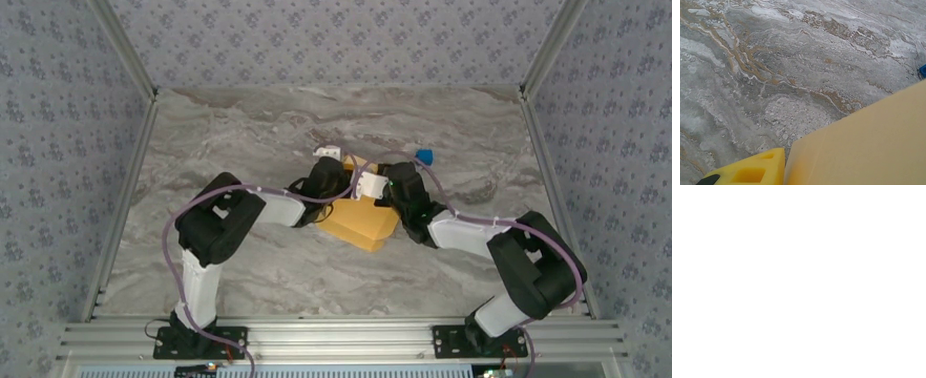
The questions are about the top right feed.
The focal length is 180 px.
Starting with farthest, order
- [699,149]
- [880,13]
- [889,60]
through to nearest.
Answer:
1. [880,13]
2. [889,60]
3. [699,149]

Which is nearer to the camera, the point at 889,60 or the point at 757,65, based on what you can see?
the point at 757,65

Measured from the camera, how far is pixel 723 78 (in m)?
0.127

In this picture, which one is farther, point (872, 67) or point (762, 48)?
point (872, 67)

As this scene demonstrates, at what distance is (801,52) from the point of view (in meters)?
0.166

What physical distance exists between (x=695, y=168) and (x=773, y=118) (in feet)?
0.183

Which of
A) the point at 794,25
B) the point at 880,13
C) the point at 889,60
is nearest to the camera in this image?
the point at 794,25

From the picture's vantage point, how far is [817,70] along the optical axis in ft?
0.535

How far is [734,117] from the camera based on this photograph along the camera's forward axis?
0.118 meters

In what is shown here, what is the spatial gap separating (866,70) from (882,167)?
0.154 m

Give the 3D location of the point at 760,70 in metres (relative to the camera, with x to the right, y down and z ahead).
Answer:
(-0.035, -0.017, 0.141)

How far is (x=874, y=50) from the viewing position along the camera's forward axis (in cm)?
20.9

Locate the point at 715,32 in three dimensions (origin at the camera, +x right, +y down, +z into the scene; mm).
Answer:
(-73, -50, 142)

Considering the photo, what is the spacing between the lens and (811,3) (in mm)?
207

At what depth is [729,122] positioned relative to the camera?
115 mm

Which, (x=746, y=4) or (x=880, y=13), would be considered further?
(x=880, y=13)

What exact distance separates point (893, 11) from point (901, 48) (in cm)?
8.3

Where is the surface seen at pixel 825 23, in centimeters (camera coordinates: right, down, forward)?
(2.6, -7.9, 20.0)

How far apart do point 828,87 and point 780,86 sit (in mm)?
45

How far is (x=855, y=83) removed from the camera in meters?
0.174

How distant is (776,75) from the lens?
0.145 metres

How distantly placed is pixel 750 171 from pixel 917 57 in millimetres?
255

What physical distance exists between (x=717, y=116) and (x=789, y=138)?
0.051 meters
